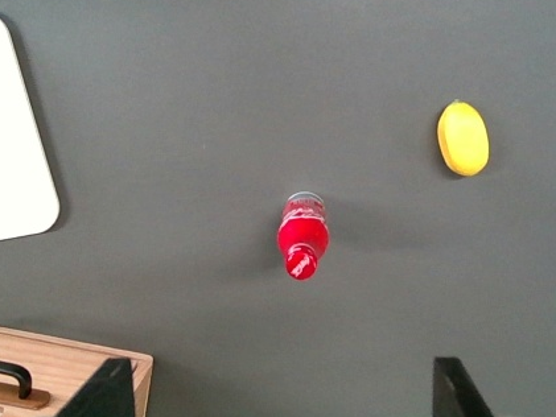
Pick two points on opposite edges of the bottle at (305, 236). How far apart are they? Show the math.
True size: about 4.7 cm
Edge pixels: (278, 236), (328, 236)
Size in the image = 328 - 278 = 50 px
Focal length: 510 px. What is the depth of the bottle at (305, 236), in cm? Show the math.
Distance from the camera = focal length * true size / size in the image = 510 * 4.7 / 50 = 47.9 cm
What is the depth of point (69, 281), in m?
0.63
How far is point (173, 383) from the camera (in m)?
0.66
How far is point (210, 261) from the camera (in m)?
0.62
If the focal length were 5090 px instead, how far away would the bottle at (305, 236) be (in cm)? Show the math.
Distance from the camera = focal length * true size / size in the image = 5090 * 4.7 / 50 = 478.5 cm
